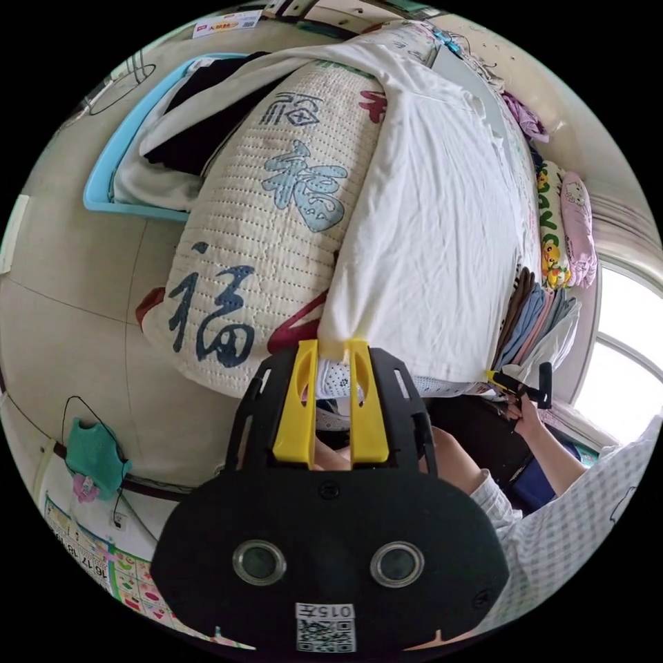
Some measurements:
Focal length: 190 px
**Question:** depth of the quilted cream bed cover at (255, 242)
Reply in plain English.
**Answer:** 158 mm.

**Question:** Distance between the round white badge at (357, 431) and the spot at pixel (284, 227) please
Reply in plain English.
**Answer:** I can't find the round white badge in this picture.

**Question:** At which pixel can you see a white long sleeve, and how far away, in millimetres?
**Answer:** (428, 228), 213 mm

